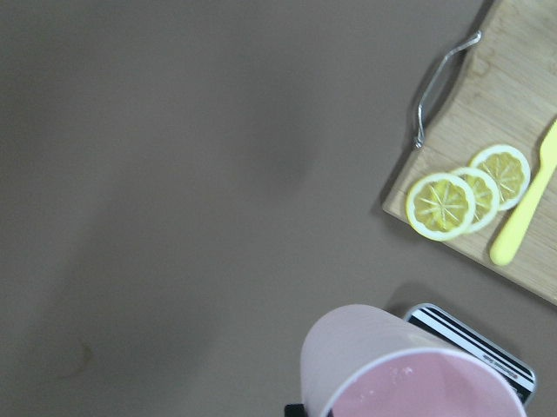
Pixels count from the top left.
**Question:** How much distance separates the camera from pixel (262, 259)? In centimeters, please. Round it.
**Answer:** 35cm from the camera.

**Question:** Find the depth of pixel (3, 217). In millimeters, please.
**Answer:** Maybe 327mm.

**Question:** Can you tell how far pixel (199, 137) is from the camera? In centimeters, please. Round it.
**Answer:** The depth is 34cm.

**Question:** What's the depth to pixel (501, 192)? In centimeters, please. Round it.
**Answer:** Maybe 35cm.

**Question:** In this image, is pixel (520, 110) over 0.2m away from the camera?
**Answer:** yes

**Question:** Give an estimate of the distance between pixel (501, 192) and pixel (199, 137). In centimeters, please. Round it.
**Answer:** Roughly 27cm in a straight line.

